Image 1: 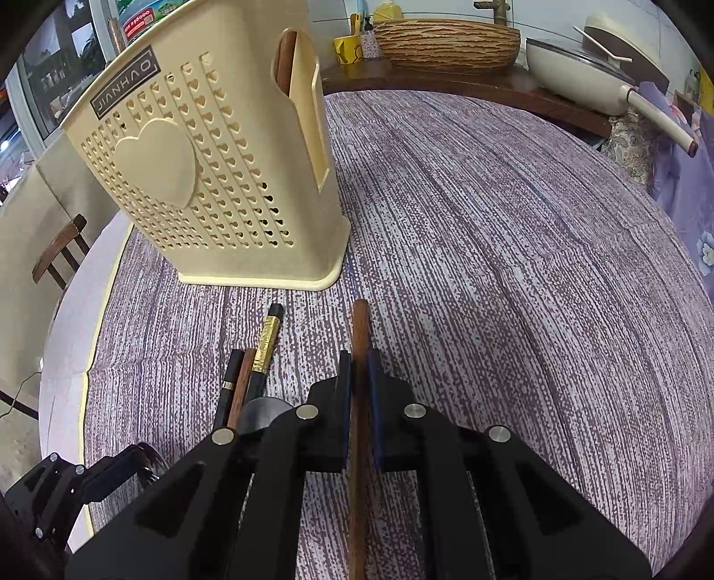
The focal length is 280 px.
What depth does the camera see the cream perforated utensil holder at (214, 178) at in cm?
9.7 centimetres from the camera.
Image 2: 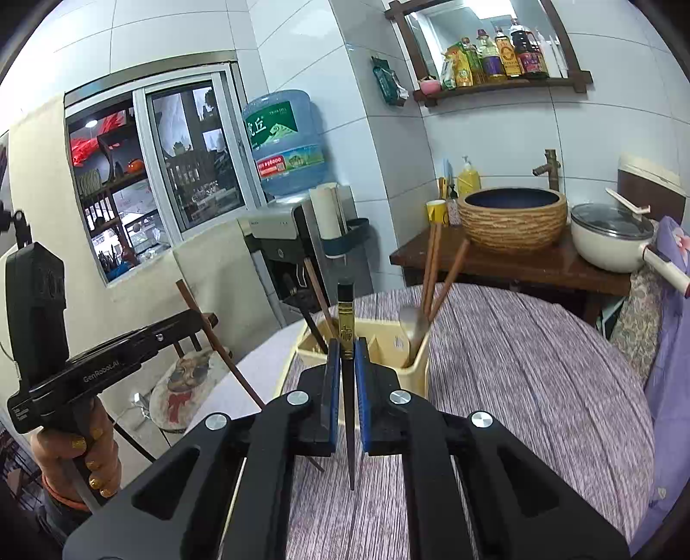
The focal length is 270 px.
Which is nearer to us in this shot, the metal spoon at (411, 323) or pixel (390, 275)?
The metal spoon at (411, 323), I think.
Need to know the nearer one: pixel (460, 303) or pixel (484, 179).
Pixel (460, 303) sits closer.
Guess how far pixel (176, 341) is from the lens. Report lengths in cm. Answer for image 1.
Around 15.2 centimetres.
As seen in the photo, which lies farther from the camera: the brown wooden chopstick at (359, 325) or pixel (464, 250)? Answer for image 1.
I think pixel (464, 250).
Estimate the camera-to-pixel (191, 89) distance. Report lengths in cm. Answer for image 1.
I'd say 6.1 centimetres.
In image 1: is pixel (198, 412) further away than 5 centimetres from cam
yes
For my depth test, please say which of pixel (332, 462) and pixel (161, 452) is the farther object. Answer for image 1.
Looks like pixel (161, 452).
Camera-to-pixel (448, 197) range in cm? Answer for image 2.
Approximately 104.0 centimetres.
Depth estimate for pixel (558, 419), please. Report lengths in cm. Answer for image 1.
Estimated at 9.4 centimetres.
